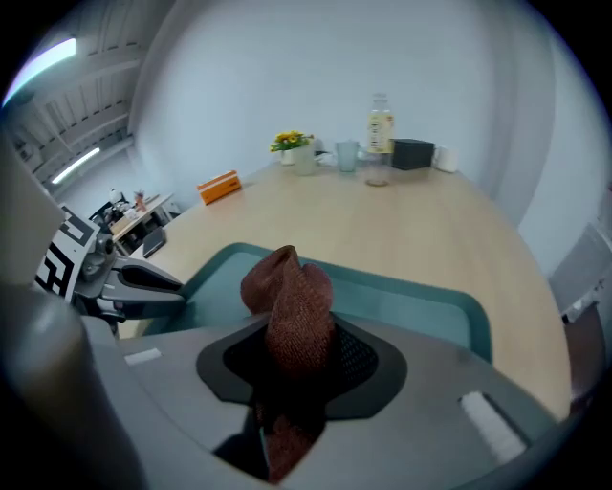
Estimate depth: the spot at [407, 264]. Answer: Its depth is about 15.2 cm.
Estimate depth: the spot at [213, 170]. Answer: Its depth is about 117.6 cm.
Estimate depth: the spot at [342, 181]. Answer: Its depth is about 39.3 cm.
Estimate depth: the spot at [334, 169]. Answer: Its depth is about 50.4 cm.
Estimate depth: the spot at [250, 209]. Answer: Its depth is about 34.9 cm.
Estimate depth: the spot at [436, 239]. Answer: Its depth is about 17.1 cm.
